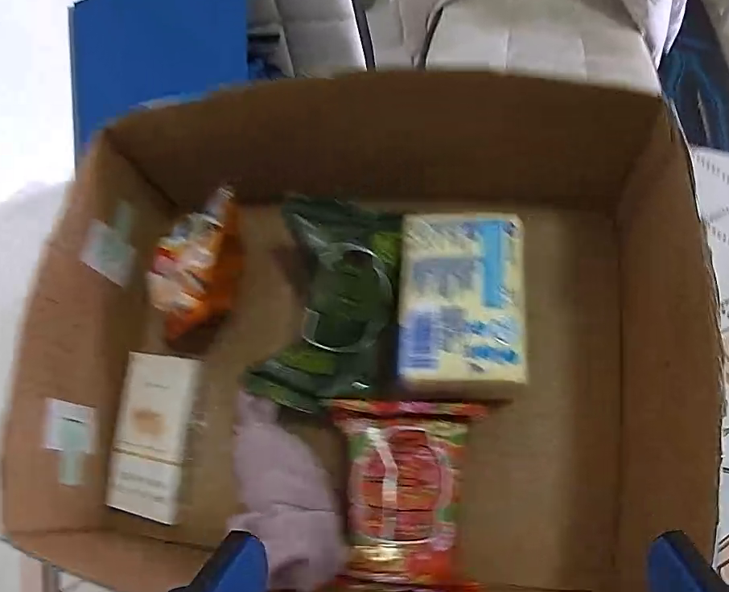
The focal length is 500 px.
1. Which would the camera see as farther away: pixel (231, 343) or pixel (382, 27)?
pixel (382, 27)
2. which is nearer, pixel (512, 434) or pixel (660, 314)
pixel (660, 314)
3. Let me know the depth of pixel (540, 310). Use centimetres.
28
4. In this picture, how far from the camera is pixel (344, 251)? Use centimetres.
27
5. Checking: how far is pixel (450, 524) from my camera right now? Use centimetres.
22
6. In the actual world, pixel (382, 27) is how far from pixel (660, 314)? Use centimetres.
160
